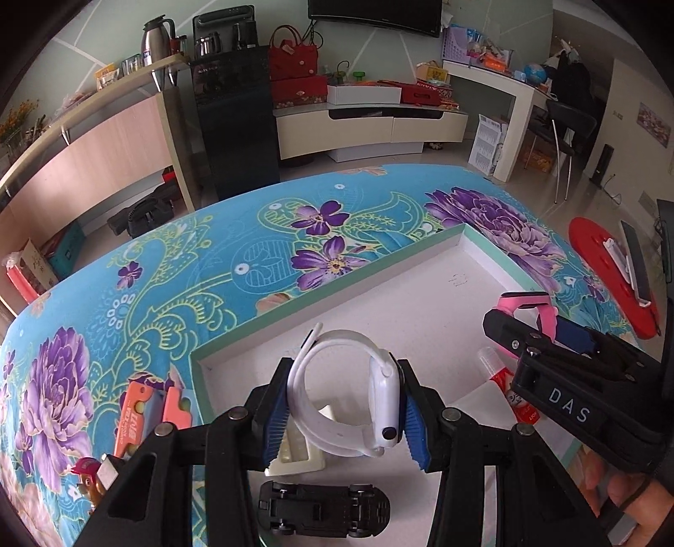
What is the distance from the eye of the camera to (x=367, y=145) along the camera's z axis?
1288 mm

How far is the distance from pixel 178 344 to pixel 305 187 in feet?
0.833

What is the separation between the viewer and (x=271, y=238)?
27.0 cm

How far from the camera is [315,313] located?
21.1cm

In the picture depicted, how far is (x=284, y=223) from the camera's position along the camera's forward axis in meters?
0.284

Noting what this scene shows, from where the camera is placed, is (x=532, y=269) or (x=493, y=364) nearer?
(x=493, y=364)

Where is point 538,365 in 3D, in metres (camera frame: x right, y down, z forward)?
(0.081, 0.028, 0.081)

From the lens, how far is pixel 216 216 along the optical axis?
29.4 centimetres

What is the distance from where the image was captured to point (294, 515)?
0.103 meters

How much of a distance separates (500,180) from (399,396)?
6.079 ft

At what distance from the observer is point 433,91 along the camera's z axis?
120.6cm

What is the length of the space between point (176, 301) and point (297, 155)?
3.779ft

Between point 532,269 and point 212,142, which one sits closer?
point 532,269

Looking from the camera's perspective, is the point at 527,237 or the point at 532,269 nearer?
the point at 532,269

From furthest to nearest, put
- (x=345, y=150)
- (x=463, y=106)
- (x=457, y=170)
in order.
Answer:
(x=463, y=106)
(x=345, y=150)
(x=457, y=170)

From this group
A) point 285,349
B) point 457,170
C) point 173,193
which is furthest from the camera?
point 173,193

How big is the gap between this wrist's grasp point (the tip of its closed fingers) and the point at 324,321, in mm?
83

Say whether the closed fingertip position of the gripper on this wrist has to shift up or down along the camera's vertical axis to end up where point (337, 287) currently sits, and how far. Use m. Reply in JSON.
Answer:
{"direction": "up", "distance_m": 0.042}

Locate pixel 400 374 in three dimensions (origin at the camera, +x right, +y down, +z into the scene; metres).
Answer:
(0.023, 0.030, 0.096)

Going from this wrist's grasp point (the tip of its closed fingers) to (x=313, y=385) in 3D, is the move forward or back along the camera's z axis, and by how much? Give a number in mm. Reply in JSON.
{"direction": "forward", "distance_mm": 49}

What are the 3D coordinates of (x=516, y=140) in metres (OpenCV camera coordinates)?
(1.090, -0.982, 1.122)

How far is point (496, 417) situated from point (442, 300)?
0.389 feet

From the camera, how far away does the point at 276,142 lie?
1018mm

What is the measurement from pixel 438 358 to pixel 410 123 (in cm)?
150.9

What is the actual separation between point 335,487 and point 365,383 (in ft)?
0.261

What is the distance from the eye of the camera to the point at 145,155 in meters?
0.835

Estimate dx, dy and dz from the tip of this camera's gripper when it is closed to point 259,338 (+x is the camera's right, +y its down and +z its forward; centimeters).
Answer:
(-6.4, -0.2, 6.2)
